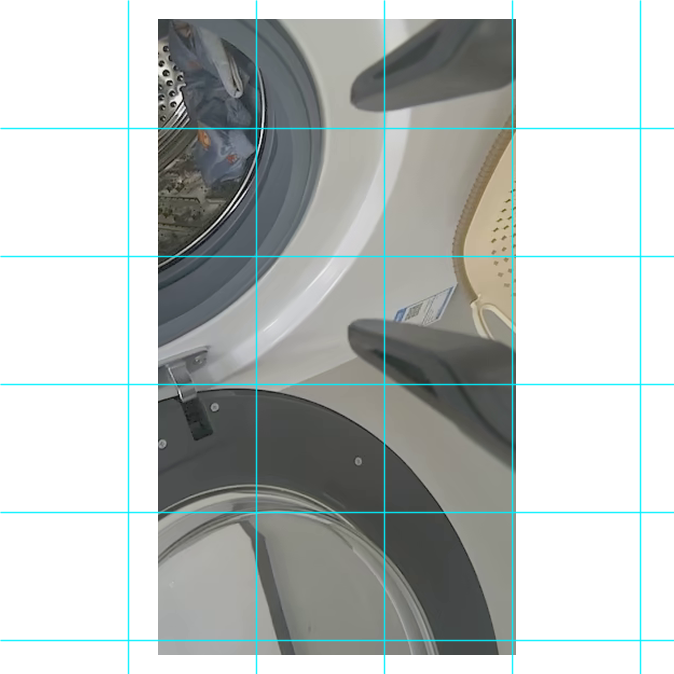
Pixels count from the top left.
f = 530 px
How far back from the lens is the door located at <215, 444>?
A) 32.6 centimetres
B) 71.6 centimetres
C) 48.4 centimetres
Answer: C
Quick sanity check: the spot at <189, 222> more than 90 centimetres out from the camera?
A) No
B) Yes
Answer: A
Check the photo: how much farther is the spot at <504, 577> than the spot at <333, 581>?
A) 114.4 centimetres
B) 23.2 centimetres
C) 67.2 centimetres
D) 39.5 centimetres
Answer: D
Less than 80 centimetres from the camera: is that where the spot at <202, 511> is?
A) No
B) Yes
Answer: B
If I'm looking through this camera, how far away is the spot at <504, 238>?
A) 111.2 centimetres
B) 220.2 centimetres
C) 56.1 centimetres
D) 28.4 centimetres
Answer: C
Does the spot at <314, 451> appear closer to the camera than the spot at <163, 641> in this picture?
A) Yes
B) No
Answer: B
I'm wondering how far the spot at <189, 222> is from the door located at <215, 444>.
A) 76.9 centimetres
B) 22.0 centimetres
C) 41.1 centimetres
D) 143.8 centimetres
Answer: B
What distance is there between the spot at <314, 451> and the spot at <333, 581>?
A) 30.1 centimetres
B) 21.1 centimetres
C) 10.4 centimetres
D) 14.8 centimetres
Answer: C
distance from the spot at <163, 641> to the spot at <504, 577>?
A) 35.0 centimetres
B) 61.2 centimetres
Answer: B
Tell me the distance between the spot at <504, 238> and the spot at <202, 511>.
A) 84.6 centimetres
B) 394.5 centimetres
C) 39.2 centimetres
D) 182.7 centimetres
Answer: C
